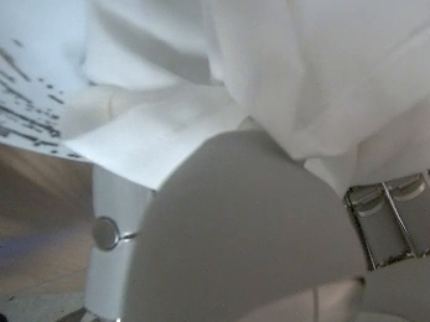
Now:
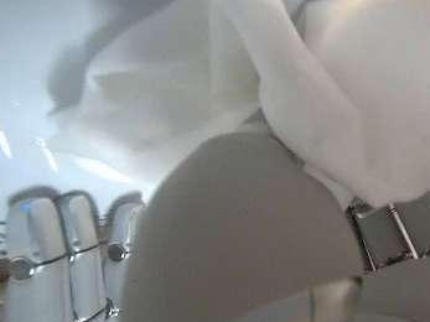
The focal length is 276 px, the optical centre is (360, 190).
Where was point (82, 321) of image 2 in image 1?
hidden
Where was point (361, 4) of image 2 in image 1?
out of view
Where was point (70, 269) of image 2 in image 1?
hidden
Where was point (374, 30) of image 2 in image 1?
out of view
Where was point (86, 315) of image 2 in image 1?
hidden
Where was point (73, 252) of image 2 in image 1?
hidden
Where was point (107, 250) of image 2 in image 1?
hidden
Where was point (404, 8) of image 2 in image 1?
out of view
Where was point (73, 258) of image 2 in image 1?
hidden
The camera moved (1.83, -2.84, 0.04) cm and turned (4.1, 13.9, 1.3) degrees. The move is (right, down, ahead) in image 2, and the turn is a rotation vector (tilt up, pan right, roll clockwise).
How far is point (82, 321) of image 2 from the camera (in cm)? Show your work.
Same point in image 1: hidden, so can't triangulate
Depth ≈ 14.0 cm
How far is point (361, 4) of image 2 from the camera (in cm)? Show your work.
Same point in image 1: out of view, so can't triangulate
Depth ≈ 8.4 cm
